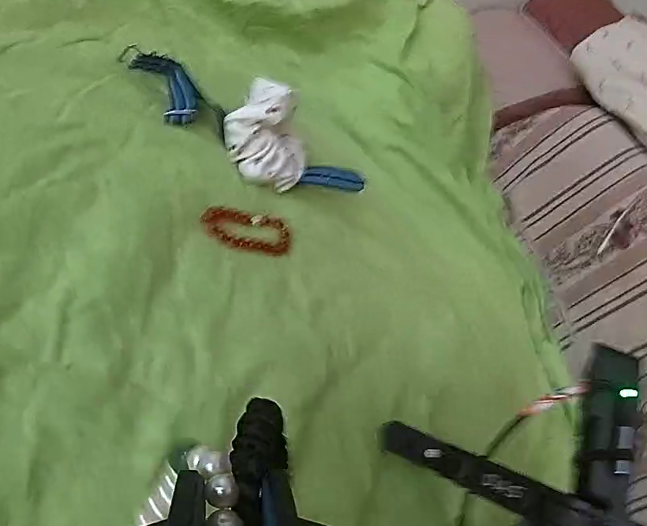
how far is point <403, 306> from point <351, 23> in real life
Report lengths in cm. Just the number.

37.3

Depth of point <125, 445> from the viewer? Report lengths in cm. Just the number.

17.5

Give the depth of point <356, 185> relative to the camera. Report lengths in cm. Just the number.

38.7

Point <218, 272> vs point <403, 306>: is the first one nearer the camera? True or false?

true

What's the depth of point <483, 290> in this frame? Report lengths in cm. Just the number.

54.4

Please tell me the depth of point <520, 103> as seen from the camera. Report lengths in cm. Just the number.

76.0

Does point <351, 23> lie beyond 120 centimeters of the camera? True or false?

false

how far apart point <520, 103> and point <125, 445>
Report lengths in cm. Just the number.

80.5

